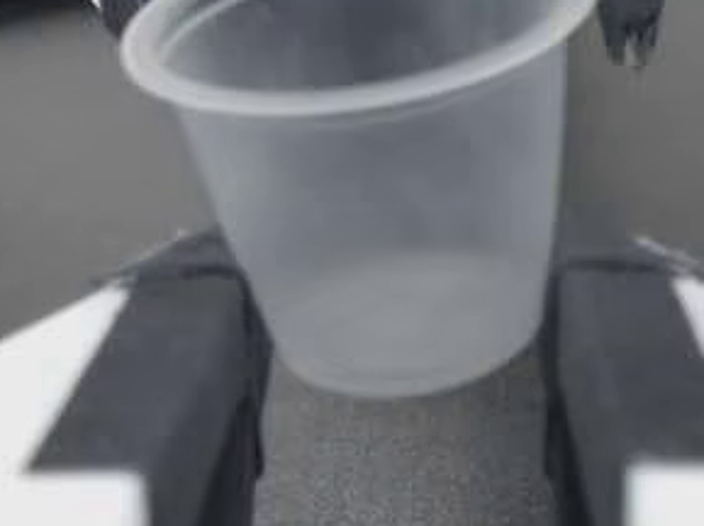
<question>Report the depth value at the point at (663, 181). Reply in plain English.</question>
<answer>The camera is separated from the point at (663, 181) by 437 mm.</answer>
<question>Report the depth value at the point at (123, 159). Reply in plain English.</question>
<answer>The camera is separated from the point at (123, 159) by 510 mm.</answer>
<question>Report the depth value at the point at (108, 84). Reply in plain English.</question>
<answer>The camera is separated from the point at (108, 84) by 553 mm.</answer>
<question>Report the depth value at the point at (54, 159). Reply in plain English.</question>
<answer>The camera is separated from the point at (54, 159) by 520 mm.</answer>
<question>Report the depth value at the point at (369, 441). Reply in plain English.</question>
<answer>The camera is separated from the point at (369, 441) by 380 mm.</answer>
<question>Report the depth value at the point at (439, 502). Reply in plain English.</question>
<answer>The camera is separated from the point at (439, 502) by 359 mm.</answer>
